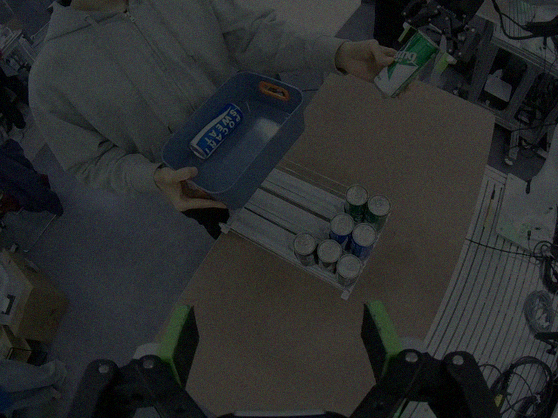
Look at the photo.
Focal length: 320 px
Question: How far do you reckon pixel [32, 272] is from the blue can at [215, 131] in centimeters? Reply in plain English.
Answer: Best guess: 200.8 cm.

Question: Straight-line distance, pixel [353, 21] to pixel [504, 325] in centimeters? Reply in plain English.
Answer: About 273.5 cm apart.

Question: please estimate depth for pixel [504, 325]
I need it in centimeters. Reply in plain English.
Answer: Somewhere near 73.5 cm.

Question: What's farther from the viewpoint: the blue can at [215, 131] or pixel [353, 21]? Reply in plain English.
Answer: Pixel [353, 21] is farther.

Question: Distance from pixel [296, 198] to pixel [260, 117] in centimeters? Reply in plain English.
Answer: They're about 25.0 cm apart.

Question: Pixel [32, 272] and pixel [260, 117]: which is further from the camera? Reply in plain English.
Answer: Pixel [32, 272] is more distant.

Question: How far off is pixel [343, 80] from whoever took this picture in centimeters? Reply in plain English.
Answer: Looks like 99.7 cm.

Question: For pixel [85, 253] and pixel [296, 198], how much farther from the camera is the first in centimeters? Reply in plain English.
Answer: Pixel [85, 253] is farther by 106.0 cm.

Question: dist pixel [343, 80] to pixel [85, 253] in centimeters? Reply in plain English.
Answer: That's roughly 197.6 cm.

